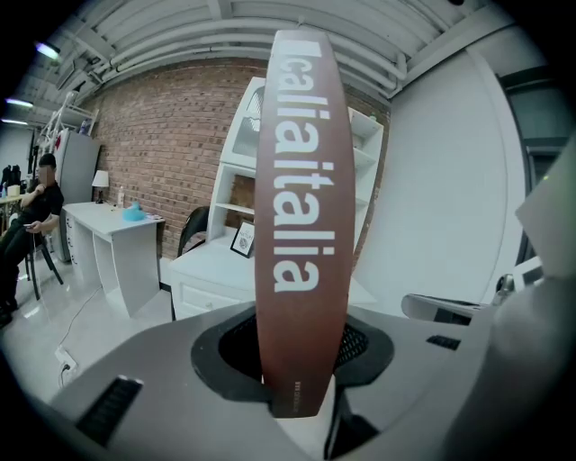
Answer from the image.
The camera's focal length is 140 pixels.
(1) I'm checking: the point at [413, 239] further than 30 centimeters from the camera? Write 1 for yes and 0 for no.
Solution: 1
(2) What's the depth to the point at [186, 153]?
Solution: 93.1 centimeters
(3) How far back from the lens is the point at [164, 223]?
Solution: 101.9 centimeters
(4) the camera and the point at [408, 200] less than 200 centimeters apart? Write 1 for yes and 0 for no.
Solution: 1
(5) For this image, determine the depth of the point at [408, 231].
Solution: 80.4 centimeters
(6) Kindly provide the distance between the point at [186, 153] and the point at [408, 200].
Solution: 187.1 centimeters
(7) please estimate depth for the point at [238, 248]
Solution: 78.7 centimeters
